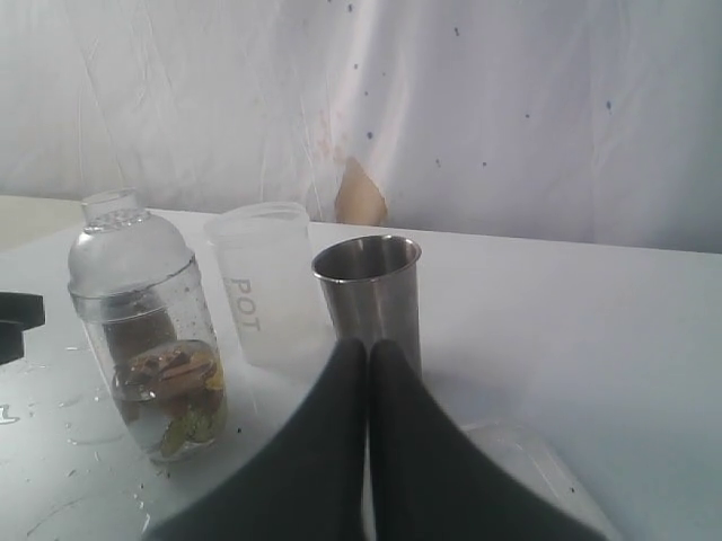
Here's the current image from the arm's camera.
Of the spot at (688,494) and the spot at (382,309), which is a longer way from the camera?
the spot at (382,309)
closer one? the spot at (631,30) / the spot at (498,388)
the spot at (498,388)
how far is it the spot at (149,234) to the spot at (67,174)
around 117.1 cm
